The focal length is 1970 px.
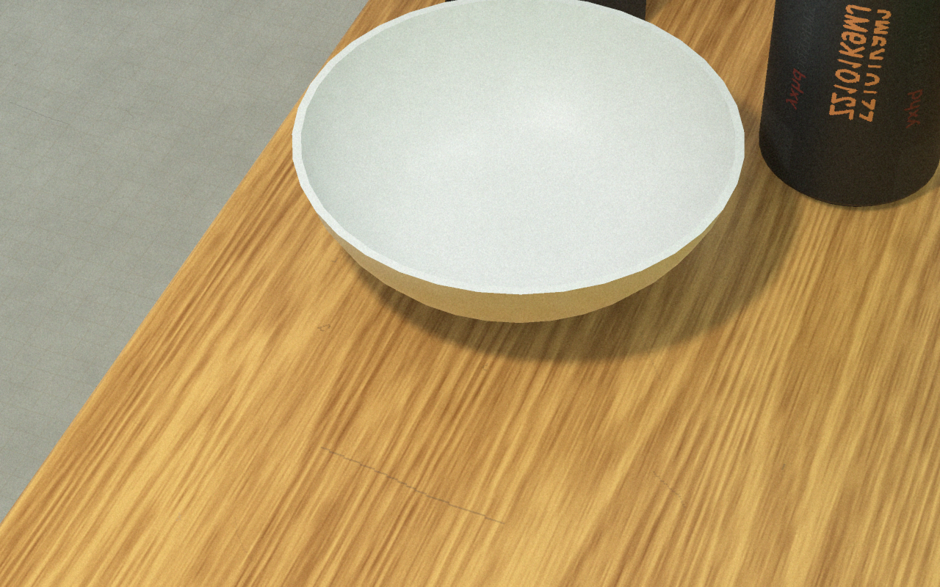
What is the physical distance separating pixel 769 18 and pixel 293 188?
208 millimetres

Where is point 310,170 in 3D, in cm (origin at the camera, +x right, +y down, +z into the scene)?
(-5.4, -4.1, 66.4)

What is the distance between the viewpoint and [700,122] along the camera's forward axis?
68.9 centimetres

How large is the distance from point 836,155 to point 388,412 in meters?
0.183

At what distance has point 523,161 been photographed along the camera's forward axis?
72.0cm

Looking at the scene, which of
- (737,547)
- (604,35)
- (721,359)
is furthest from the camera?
(604,35)

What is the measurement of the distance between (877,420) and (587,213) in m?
0.130

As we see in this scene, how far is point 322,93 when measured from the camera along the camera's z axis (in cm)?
68.5

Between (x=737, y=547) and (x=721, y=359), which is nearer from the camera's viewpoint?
(x=737, y=547)

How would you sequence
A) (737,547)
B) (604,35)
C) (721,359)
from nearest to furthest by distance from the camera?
(737,547)
(721,359)
(604,35)

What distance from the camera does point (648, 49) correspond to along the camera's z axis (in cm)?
70.6

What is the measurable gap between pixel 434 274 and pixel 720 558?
147mm

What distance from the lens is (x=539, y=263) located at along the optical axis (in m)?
0.684

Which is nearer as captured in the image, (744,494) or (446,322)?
(744,494)

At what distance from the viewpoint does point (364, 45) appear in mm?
700

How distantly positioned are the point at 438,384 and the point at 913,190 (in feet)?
0.622

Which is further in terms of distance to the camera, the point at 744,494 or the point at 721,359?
the point at 721,359

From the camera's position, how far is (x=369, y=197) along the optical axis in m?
0.694

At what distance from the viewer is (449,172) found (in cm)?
71.6

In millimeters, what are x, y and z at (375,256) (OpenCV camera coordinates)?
(-30, -12, 624)

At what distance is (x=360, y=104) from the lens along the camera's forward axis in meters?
0.703

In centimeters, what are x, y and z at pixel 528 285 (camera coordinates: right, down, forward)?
(2.0, -0.3, 67.6)

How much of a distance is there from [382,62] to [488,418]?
0.146 metres
